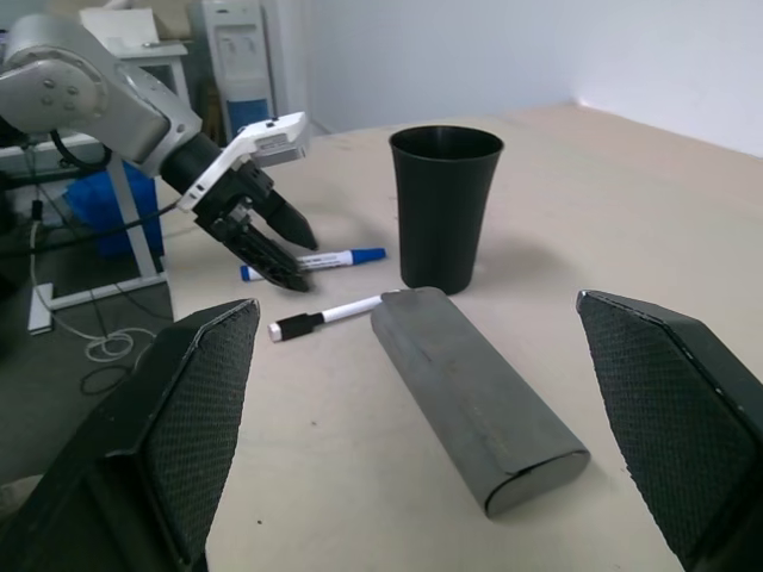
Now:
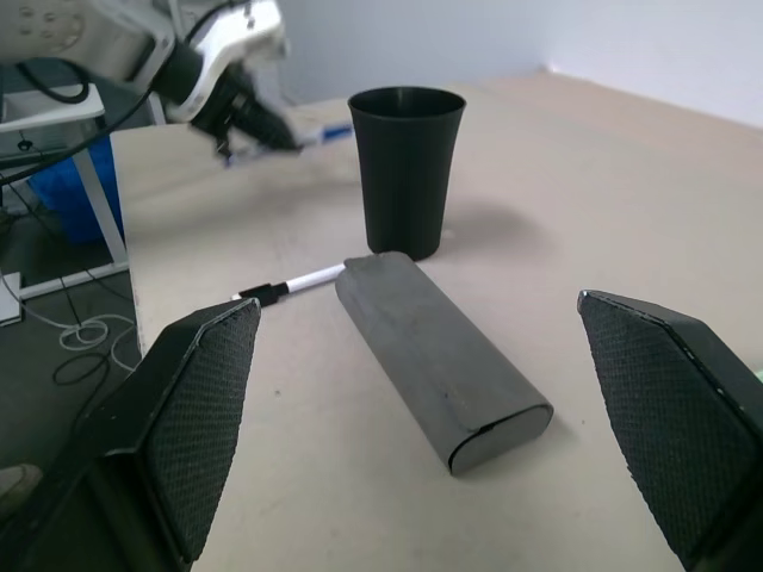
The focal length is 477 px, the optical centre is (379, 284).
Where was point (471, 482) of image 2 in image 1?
[507, 524]
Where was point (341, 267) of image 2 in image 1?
[377, 300]
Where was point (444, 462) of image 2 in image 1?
[479, 504]
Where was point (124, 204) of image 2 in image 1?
[165, 227]
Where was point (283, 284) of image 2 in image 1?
[319, 314]
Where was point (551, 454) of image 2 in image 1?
[587, 500]
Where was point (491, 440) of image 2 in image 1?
[528, 483]
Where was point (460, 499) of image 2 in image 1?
[496, 542]
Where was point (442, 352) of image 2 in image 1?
[479, 391]
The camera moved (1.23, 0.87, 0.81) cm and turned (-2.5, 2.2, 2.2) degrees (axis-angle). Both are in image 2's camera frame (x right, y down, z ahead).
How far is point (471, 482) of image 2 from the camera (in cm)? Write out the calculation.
Same point in image 1: (507, 524)
Lens distortion: small
Without the rotation = (507, 524) rotated by (2.5, -2.2, -2.2) degrees = (494, 492)
Shift in x = 494 − 471 = 23 px
Pixels from centre = 494 − 379 = 115 px
Depth = (focal length × move right − pixels from centre × move ahead) / shift = (477 × 1.23 − 115 × 0.81) / 23 = (586.71 − 93.15) / 23 = 493.56 / 23 = 21.5 cm
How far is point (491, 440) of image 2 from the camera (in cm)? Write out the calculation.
Same point in image 1: (528, 483)
Lens distortion: small
Without the rotation = (528, 483) rotated by (2.5, -2.2, -2.2) degrees = (513, 452)
Shift in x = 513 − 491 = 22 px
Pixels from centre = 513 − 379 = 134 px
Depth = (focal length × move right − pixels from centre × move ahead) / shift = (477 × 1.23 − 134 × 0.81) / 22 = (586.71 − 108.54) / 22 = 478.17 / 22 = 21.7 cm
